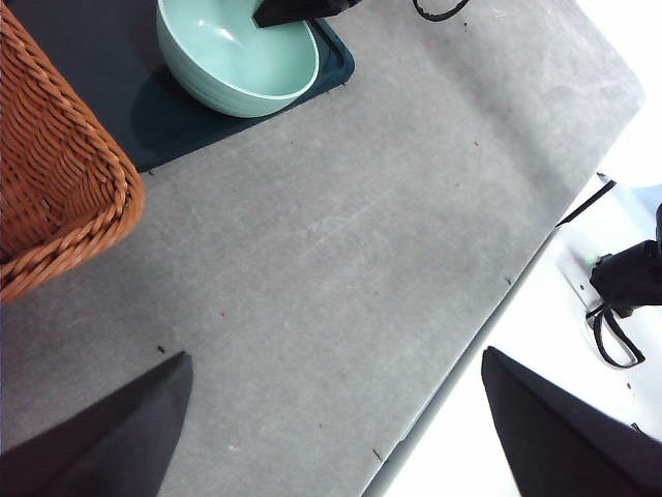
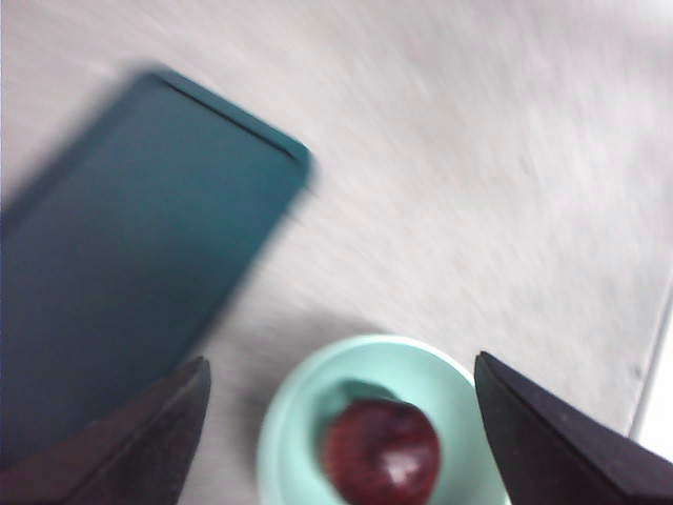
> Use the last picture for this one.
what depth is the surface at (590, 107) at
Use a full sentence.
From where the picture was taken, the surface at (590, 107) is about 40.5 cm away.
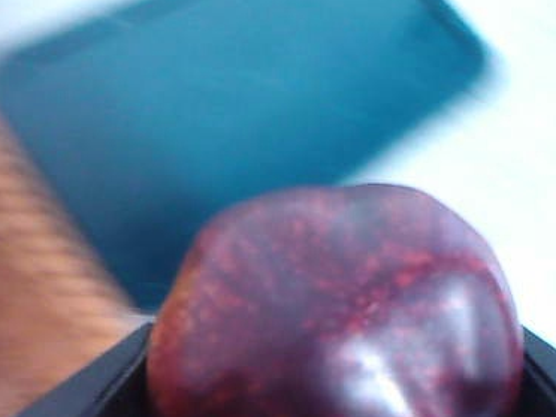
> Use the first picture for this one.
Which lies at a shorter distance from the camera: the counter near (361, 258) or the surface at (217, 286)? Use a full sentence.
For the counter near (361, 258) versus the surface at (217, 286), closer to the camera is the surface at (217, 286).
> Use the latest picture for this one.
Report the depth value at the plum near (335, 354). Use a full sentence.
Seen from the camera, the plum near (335, 354) lies at a depth of 8.4 cm.
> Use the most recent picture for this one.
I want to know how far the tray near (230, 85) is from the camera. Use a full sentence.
As far as I can tell, the tray near (230, 85) is 37.7 cm from the camera.
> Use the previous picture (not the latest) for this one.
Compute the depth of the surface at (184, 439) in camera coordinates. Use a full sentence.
The z-distance from the camera to the surface at (184, 439) is 10.6 cm.
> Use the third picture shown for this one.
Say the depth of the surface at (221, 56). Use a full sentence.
Looking through the camera, the surface at (221, 56) is about 38.3 cm away.
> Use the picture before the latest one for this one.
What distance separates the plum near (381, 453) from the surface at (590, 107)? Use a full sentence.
The actual distance between the plum near (381, 453) and the surface at (590, 107) is close to 33.9 cm.
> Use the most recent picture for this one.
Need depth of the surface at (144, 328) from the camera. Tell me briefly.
The surface at (144, 328) sits 12.2 cm from the camera.
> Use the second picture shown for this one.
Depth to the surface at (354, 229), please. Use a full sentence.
The camera is separated from the surface at (354, 229) by 34.3 cm.
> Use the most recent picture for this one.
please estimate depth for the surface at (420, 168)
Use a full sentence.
Looking through the camera, the surface at (420, 168) is about 38.4 cm away.
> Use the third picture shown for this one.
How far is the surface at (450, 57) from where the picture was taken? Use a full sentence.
The surface at (450, 57) has a depth from the camera of 41.5 cm.
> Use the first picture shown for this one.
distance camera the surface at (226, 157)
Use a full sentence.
From where the picture was taken, the surface at (226, 157) is about 35.9 cm away.
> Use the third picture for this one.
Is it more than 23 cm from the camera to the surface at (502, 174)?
yep
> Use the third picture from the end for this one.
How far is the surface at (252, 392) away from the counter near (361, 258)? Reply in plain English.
Straight-line distance, the surface at (252, 392) to the counter near (361, 258): 13.8 cm.
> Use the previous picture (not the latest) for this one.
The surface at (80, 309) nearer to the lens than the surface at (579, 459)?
nope
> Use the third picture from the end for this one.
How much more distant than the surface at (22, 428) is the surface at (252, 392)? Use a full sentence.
Behind the surface at (22, 428), at a greater camera distance, sits the surface at (252, 392), by 6.0 cm.
